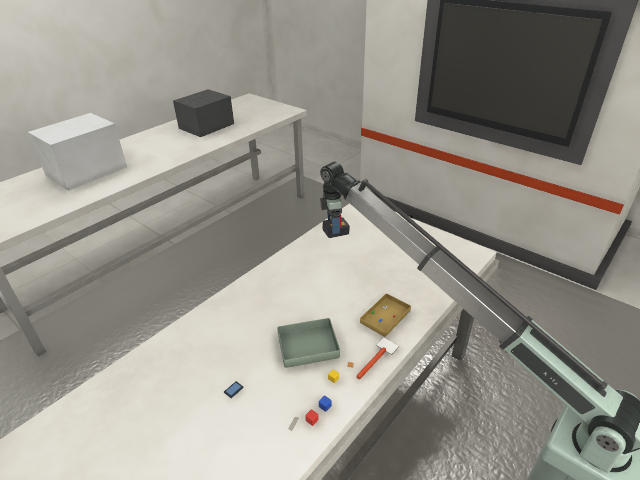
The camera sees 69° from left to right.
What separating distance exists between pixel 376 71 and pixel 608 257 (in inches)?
86.45

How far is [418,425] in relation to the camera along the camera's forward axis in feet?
7.887

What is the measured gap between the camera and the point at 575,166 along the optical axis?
2954 millimetres

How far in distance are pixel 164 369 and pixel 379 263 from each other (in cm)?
108.4

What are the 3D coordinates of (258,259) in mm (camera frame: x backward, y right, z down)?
(-3554, -471, 149)

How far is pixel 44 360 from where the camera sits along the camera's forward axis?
2.795 metres

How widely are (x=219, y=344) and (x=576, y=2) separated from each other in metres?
2.587

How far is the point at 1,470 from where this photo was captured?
1.465 m

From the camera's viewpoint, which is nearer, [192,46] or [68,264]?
[68,264]

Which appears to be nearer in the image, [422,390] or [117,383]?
[117,383]

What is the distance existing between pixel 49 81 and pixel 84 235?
1.420 metres

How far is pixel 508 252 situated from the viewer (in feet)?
11.619

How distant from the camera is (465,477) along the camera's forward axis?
2.183 metres

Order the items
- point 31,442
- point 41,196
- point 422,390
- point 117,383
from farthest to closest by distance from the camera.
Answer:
point 41,196
point 422,390
point 117,383
point 31,442

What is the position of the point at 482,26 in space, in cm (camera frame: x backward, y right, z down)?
(-289.9, 101.5, -133.4)

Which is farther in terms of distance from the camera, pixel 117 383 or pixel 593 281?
pixel 593 281

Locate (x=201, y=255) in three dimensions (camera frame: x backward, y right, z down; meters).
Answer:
(-3.608, -0.921, 0.121)

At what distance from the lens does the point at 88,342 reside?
9.529ft

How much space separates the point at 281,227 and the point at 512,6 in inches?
88.94

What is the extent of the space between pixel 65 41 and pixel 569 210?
13.281ft

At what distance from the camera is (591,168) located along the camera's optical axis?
289.8 centimetres

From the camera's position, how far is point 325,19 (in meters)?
4.745

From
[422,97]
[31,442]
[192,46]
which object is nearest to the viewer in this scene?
[31,442]
